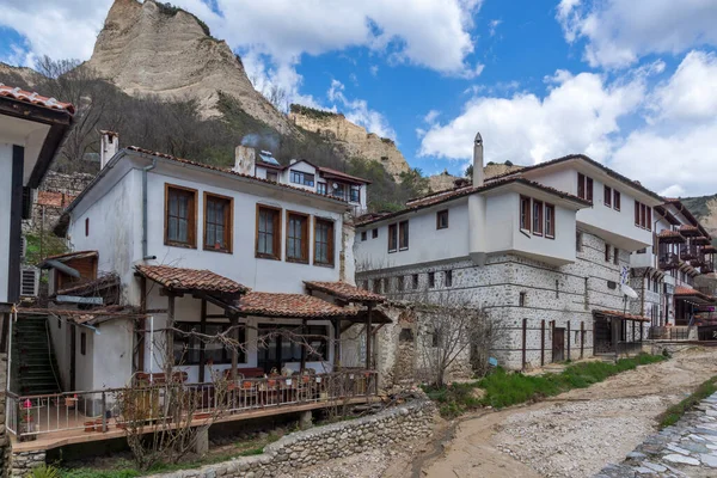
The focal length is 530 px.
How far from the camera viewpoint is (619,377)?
25031mm

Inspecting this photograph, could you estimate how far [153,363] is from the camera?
12.8m

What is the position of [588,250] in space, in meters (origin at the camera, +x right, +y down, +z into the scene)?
(12.71, 0.63, 29.22)

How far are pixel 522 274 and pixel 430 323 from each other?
6.04 m

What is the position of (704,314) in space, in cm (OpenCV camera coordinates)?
(2733, 599, 4178)

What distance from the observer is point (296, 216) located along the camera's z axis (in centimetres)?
1683

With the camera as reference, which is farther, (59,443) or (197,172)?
(197,172)

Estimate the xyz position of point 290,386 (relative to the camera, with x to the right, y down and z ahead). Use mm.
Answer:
(-1791, 3915, 14031)

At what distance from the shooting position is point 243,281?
15.2 metres

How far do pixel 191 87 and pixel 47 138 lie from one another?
72059 mm

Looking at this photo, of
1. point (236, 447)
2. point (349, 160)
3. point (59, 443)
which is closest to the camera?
point (59, 443)

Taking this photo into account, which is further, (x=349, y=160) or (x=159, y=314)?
(x=349, y=160)

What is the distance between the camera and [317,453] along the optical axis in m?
13.4

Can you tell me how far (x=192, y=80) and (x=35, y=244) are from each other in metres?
59.4

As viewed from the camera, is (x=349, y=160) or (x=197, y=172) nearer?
(x=197, y=172)

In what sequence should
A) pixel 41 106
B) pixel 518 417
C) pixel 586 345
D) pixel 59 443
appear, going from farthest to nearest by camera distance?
pixel 586 345, pixel 518 417, pixel 59 443, pixel 41 106

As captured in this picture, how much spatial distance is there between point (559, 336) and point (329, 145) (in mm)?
55845

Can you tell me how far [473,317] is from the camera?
22.7 m

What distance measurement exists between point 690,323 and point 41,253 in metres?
42.2

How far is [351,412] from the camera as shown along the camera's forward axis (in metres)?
15.5

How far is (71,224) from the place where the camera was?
19.0 meters

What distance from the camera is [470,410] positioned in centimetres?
1888

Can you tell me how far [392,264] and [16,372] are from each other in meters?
18.3
